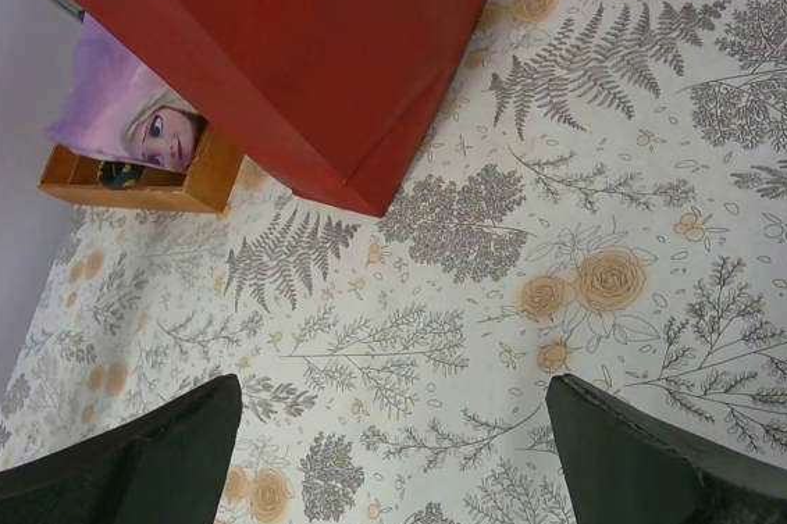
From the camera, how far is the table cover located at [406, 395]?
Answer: Looks like 37.5 cm.
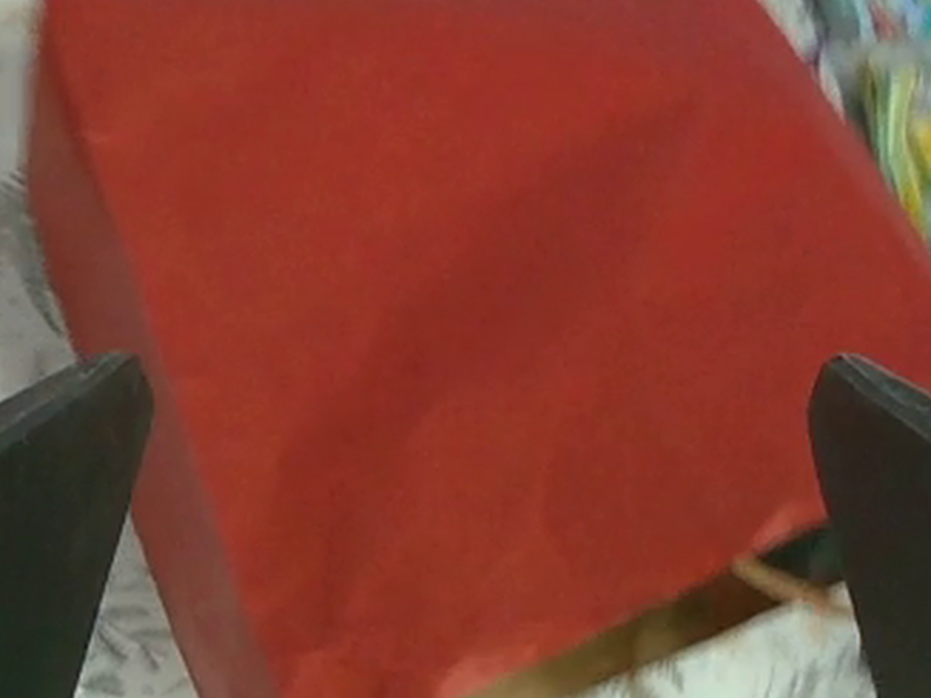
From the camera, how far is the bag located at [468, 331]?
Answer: Looks like 33.5 cm.
